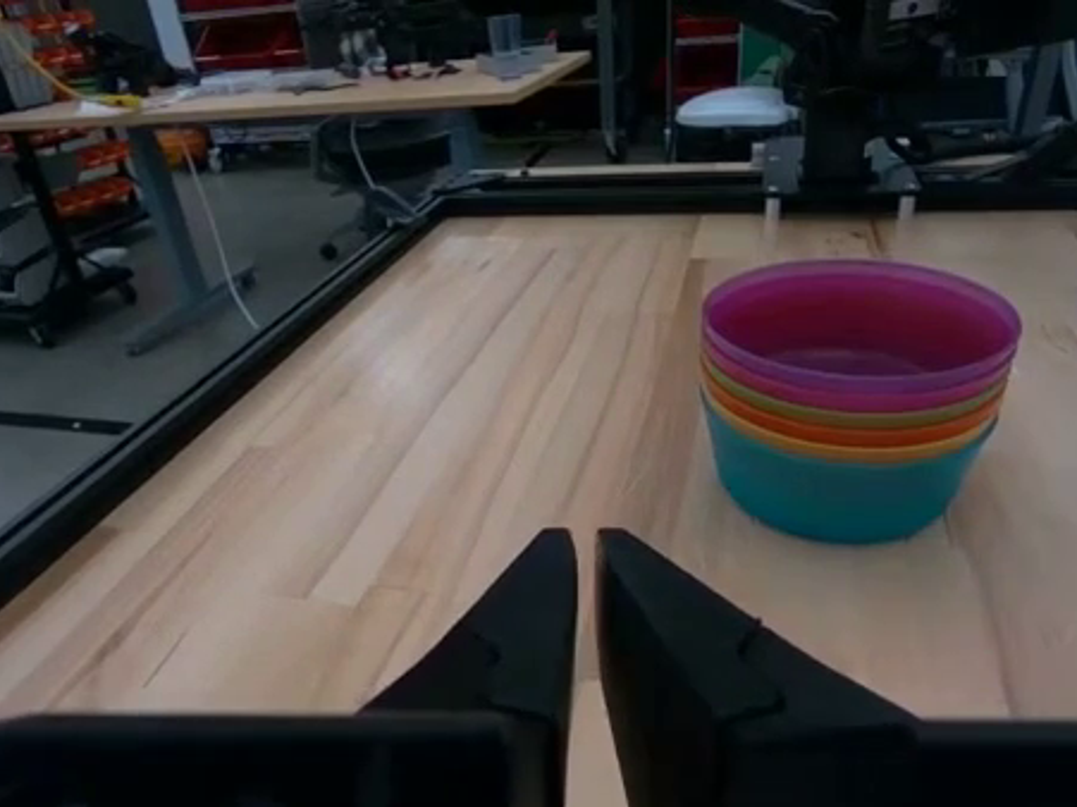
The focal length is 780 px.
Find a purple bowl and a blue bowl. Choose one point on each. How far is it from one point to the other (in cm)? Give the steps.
Purple bowl: at (858, 325), depth ≈ 35.4 cm
Blue bowl: at (837, 502), depth ≈ 30.1 cm
Difference in the image plane ≈ 8.3 cm
Depth difference = 35.4 - 30.1 = 5.3 cm
Total distance = √(difference in the image plane² + depth difference²) = √(8.3² + 5.3²) = 9.8 cm
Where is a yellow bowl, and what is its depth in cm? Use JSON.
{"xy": [825, 452], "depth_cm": 28.6}
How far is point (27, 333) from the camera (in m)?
3.309
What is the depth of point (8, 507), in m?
2.136
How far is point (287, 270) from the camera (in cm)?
362.1
